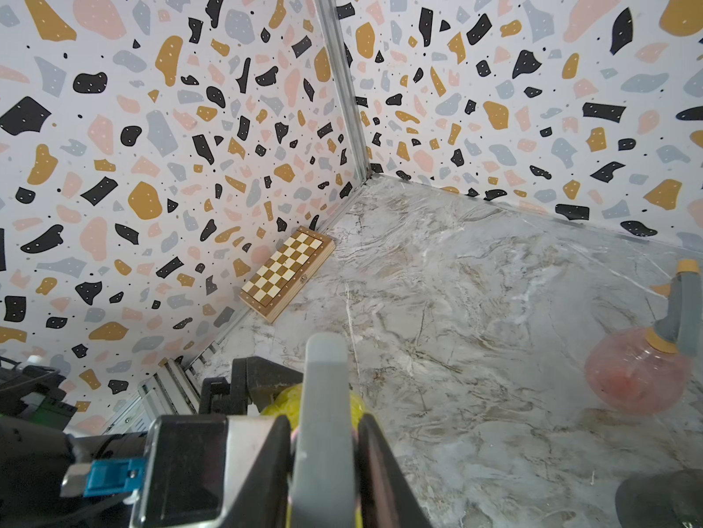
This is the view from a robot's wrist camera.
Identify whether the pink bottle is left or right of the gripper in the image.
right
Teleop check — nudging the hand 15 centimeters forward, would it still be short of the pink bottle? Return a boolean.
True
